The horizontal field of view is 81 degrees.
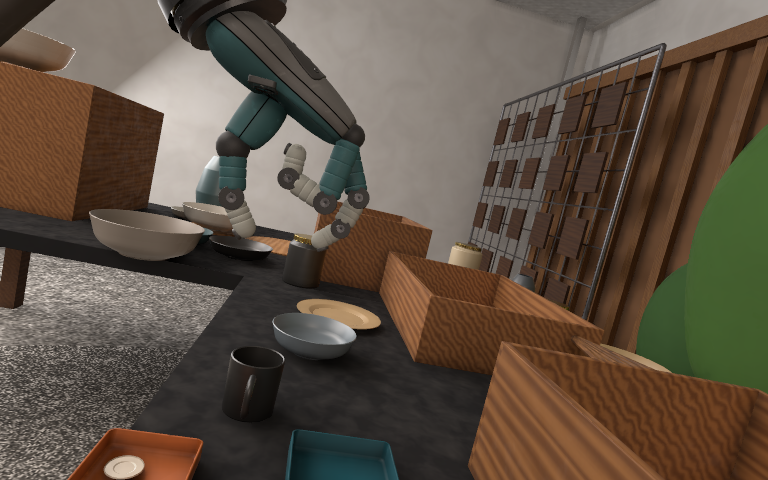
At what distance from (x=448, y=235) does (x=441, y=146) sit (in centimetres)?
97.7

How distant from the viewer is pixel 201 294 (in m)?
3.785

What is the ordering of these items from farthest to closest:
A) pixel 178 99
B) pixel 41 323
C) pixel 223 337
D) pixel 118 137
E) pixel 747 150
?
pixel 178 99
pixel 41 323
pixel 118 137
pixel 747 150
pixel 223 337

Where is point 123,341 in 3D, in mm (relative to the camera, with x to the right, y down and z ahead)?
(-1509, 588, 2615)

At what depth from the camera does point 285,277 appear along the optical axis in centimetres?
164.6

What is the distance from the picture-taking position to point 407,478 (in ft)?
2.218

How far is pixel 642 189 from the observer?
2.783m

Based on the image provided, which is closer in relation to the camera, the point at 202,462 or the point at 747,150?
the point at 202,462

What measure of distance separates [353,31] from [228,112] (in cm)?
150.7

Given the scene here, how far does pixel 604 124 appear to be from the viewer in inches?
104.53

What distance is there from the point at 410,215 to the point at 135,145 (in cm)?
308.3

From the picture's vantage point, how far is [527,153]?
5025 mm

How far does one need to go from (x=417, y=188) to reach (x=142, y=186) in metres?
2.968

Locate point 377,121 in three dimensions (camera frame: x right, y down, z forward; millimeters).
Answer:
(-68, -1246, 4746)

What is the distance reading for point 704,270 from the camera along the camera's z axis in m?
1.235

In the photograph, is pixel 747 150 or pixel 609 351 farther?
pixel 747 150

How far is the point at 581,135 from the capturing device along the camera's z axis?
3491 millimetres

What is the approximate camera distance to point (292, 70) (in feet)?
0.766

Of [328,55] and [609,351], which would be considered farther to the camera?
[328,55]

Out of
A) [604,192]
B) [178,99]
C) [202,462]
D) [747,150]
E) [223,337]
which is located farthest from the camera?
[178,99]

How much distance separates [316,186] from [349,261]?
1575 mm

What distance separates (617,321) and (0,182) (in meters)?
3.139

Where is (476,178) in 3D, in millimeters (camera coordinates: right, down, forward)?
(1021, -679, 4983)
